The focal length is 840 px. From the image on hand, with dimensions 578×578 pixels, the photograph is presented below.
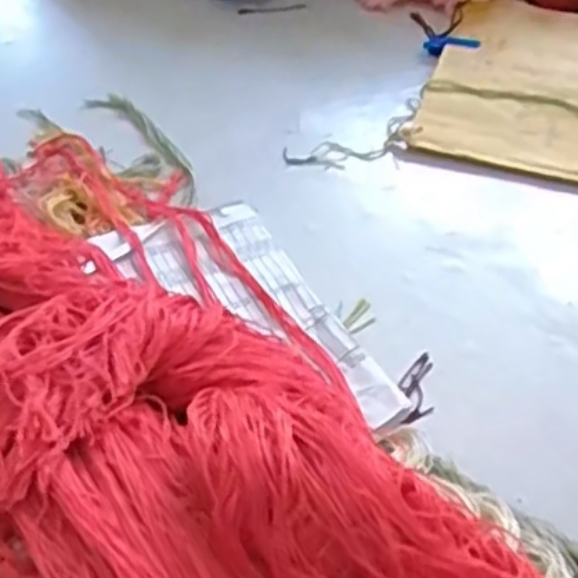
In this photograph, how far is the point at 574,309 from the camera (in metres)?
0.535

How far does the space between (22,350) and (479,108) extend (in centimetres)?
41.6

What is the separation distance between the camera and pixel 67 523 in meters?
0.355

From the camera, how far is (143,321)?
0.431 m

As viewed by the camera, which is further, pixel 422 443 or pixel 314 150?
pixel 314 150

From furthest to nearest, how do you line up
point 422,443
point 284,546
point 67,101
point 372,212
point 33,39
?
point 33,39 > point 67,101 > point 372,212 > point 422,443 > point 284,546

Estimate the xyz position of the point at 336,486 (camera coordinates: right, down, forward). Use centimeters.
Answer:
(1.9, 7.9, 33.9)

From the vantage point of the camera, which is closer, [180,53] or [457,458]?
[457,458]

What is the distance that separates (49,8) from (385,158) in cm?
41.2

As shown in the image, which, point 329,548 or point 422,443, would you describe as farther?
point 422,443

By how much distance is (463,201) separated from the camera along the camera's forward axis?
1.979 feet

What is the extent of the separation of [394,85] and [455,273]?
8.42 inches

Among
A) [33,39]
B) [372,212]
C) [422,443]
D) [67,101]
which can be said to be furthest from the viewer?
[33,39]

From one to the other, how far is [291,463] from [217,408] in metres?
0.044

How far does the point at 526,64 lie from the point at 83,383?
0.481 meters

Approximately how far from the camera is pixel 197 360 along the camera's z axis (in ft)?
1.399

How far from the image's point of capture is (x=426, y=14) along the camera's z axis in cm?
77.0

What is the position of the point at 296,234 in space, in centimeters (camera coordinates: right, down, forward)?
(0.5, -3.8, 58.2)

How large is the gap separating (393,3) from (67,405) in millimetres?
553

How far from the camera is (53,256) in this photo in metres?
0.460

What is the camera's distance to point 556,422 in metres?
0.482

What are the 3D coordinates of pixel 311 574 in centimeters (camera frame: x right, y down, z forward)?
(0.9, 11.5, 34.0)

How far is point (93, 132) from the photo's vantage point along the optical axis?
2.197ft
